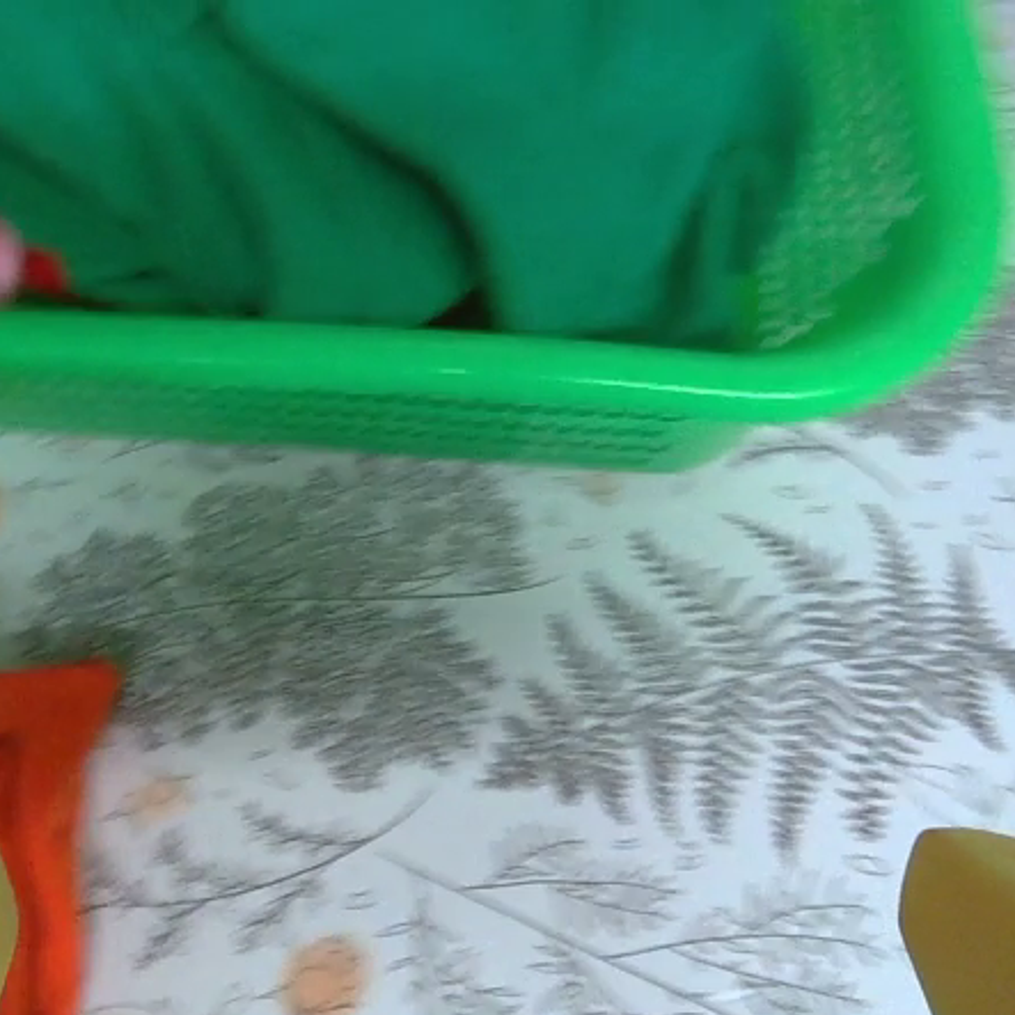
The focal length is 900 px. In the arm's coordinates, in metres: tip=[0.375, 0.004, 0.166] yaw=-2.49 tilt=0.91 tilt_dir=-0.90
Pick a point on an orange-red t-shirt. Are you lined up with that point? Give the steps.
Orange-red t-shirt: at (5, 789)
Going straight down, the gripper lands at: (471, 940)
Offset right in the image ≈ -0.113 m
Offset up in the image ≈ 0.033 m
Image right, in the arm's axes = (cos(yaw), sin(yaw)) = (cos(-2.49), sin(-2.49)) = (-0.795, -0.606)
Image up, in the arm's axes = (-sin(yaw), cos(yaw)) = (0.606, -0.795)
Move = offset right × image right + offset up × image up = -0.113 × (-0.795, -0.606) + 0.033 × (0.606, -0.795) = (0.110, 0.042) m
Target = tip + move = (0.375, 0.004) + (0.110, 0.042) = (0.485, 0.046) m
Distance to move = √(0.110² + 0.042²) = 0.118 m
Lined up (within 0.02 m)? 0.118 ≥ 0.02, so no
